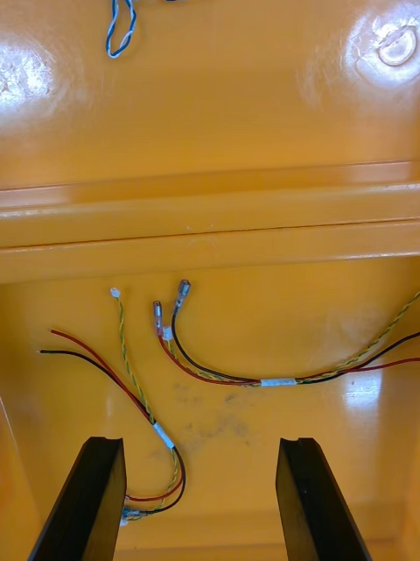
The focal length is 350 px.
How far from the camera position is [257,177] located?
17.9 cm

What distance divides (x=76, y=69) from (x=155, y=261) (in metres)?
0.112

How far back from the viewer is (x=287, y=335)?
22.5cm

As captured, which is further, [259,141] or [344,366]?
[344,366]

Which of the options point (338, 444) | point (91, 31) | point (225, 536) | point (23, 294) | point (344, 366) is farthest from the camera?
point (225, 536)

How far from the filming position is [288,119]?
181 mm

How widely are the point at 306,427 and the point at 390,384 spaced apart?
0.066 metres

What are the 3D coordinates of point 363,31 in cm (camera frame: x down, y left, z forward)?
(-12.2, -7.9, 16.8)

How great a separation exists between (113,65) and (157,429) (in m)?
0.225

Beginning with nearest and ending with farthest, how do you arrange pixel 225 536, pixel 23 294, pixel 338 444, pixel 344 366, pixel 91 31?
pixel 91 31, pixel 23 294, pixel 344 366, pixel 338 444, pixel 225 536

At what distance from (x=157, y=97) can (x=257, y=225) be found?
0.310 feet

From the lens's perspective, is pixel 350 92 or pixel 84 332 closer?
pixel 350 92

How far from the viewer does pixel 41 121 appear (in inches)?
7.10

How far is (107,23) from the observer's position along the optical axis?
0.542 feet

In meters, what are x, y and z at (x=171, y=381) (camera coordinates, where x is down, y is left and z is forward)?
(0.069, 0.021, 0.235)

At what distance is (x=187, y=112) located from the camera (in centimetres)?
17.9

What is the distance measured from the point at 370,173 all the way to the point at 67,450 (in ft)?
0.889

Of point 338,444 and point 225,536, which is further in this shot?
point 225,536

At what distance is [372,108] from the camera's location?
0.180 metres

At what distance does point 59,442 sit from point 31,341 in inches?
3.33

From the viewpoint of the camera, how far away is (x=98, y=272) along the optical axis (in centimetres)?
14.2

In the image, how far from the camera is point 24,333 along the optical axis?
0.726 ft

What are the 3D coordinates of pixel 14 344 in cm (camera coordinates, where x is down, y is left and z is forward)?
(4.2, 12.3, 22.4)
